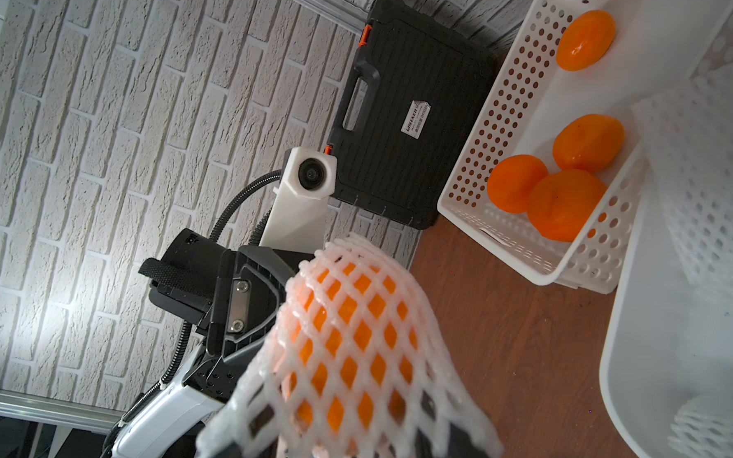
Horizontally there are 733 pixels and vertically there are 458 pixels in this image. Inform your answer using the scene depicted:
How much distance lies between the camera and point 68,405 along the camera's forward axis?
0.580 meters

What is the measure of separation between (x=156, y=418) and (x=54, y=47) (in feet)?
2.283

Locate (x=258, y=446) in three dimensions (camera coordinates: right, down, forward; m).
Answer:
(-0.024, 0.044, 0.058)

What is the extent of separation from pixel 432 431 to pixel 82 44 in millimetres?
834

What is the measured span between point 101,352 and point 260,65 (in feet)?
2.323

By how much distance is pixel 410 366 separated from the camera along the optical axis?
73mm

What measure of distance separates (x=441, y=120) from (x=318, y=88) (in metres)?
0.297

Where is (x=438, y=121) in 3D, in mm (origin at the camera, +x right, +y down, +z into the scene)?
(144, -204, 575)

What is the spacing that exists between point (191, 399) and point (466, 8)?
2.365 ft

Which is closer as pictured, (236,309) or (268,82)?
(236,309)

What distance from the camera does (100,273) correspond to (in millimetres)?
568

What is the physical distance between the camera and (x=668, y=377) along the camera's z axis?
223mm

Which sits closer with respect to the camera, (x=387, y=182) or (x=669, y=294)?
(x=669, y=294)

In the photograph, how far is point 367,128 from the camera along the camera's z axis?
557 mm

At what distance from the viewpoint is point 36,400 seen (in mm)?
560

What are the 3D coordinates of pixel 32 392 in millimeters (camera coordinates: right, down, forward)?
(-746, 342, 561)

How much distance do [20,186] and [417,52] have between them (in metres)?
0.833

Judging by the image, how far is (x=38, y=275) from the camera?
53.7cm

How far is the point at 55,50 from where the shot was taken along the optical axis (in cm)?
50.4

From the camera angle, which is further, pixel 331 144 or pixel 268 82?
pixel 268 82

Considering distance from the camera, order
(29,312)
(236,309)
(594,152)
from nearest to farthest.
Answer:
(236,309), (594,152), (29,312)

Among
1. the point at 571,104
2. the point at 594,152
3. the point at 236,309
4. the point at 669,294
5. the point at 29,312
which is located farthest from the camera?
the point at 29,312

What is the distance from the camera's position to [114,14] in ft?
1.721
